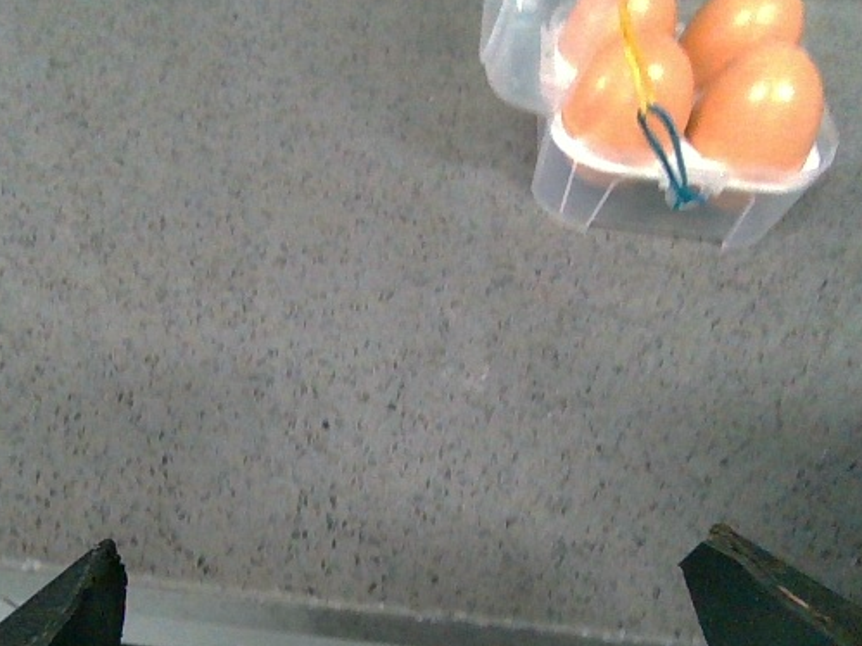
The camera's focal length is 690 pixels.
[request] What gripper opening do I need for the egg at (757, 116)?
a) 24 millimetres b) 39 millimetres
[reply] b
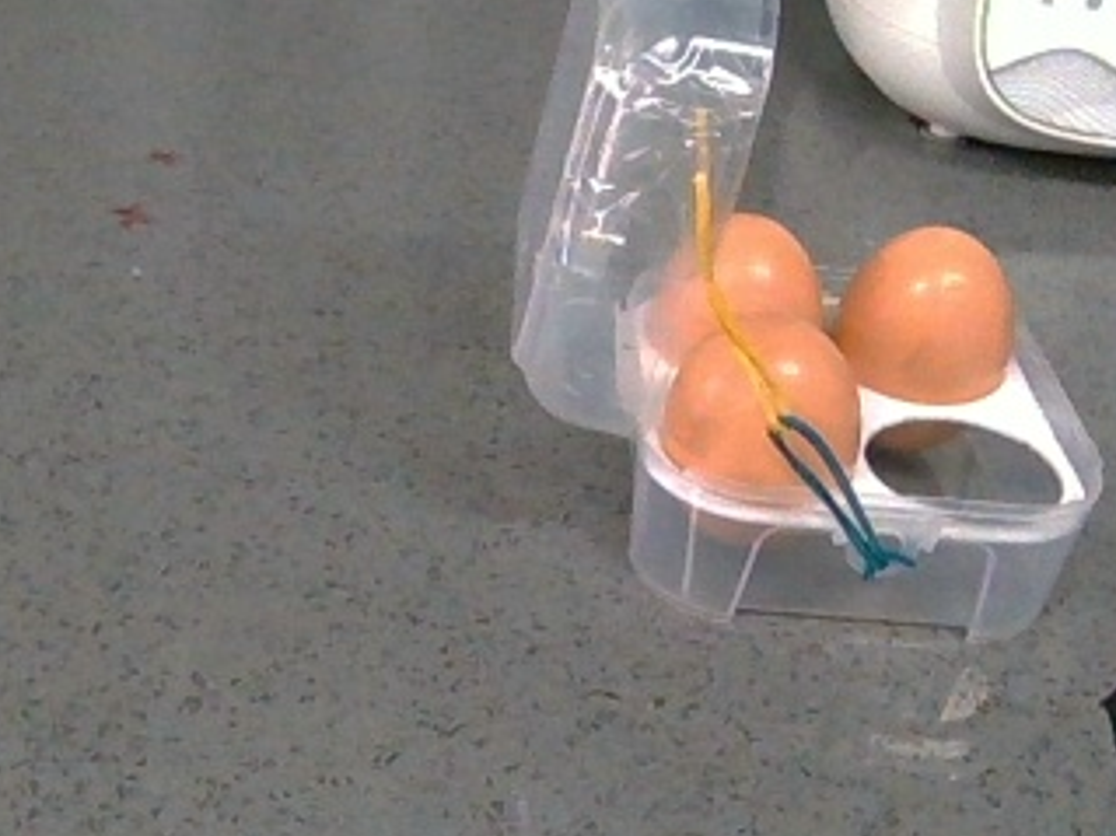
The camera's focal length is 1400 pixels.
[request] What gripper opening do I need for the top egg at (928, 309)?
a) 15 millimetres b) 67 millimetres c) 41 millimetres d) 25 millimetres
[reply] c
